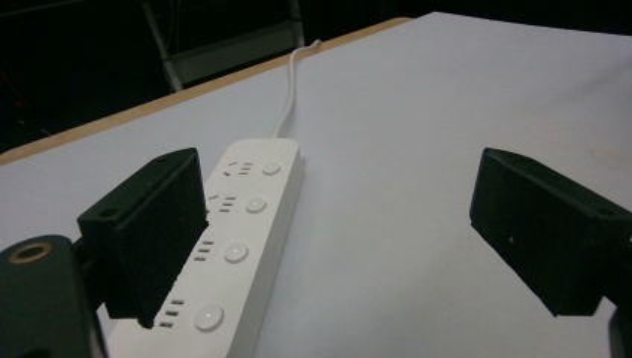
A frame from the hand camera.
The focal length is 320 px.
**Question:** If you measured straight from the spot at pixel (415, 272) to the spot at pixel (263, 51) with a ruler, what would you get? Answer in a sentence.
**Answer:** The spot at pixel (263, 51) lies at a distance from the spot at pixel (415, 272) of about 238.7 centimeters.

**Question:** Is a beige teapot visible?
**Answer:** No

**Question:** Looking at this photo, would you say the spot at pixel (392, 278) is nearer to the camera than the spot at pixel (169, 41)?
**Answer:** Yes

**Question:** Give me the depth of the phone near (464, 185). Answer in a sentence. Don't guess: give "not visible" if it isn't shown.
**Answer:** not visible

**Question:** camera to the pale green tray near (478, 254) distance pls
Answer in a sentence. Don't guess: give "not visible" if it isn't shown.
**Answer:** not visible

